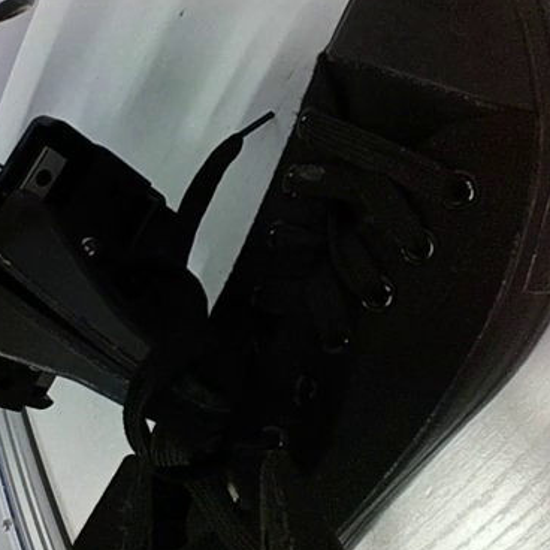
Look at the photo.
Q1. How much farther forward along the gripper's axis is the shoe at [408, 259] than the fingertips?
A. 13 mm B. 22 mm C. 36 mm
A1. C

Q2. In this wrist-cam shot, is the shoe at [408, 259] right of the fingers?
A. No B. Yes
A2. B

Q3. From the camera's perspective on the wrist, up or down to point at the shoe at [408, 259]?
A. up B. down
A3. A

